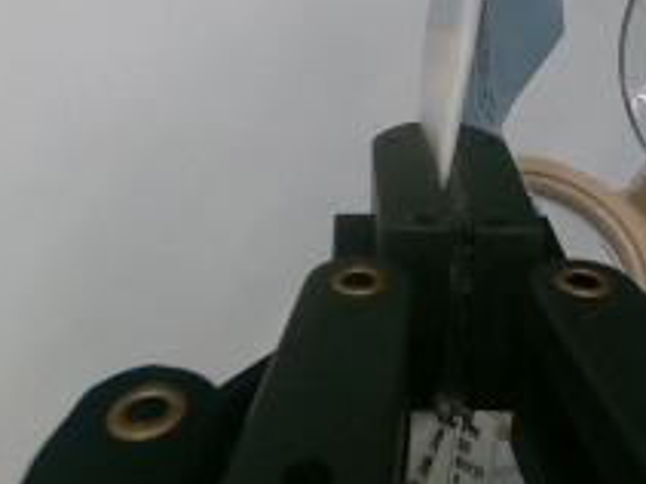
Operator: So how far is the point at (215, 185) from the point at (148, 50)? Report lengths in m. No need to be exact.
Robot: I get 0.09 meters.
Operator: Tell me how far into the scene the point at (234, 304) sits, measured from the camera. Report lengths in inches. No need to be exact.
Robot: Approximately 11 inches.
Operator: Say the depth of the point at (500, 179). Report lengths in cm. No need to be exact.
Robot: It's about 10 centimeters away.
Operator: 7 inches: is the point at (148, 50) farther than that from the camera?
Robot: Yep
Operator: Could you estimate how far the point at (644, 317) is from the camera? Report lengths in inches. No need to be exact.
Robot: The camera is 3 inches from the point at (644, 317).
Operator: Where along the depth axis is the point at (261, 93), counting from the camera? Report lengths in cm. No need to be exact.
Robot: It's 33 centimeters away.
